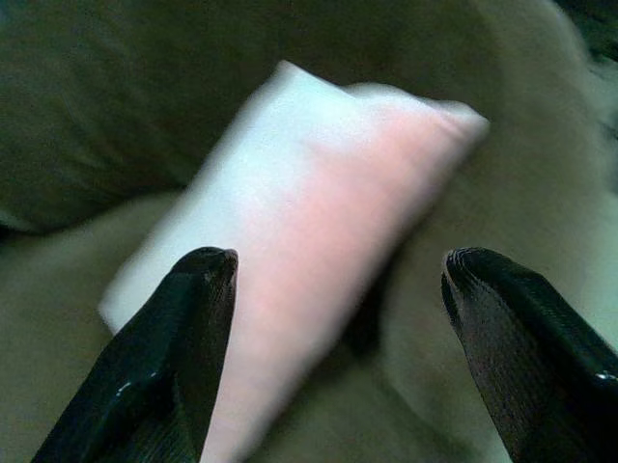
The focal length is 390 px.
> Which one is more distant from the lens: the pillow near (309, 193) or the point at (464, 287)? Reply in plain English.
Between the pillow near (309, 193) and the point at (464, 287), the object deeper in the scene is the pillow near (309, 193).
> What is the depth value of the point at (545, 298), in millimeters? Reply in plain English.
From the lens, the point at (545, 298) is about 70 mm away.
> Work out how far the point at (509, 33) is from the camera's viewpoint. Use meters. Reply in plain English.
The distance between the lens and the point at (509, 33) is 0.349 m.
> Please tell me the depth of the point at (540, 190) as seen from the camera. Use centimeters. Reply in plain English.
From the lens, the point at (540, 190) is about 29.7 cm away.
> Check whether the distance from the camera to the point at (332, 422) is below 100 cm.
Yes
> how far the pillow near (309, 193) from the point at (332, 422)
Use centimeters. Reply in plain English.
The point at (332, 422) lies at a distance from the pillow near (309, 193) of about 25.4 cm.
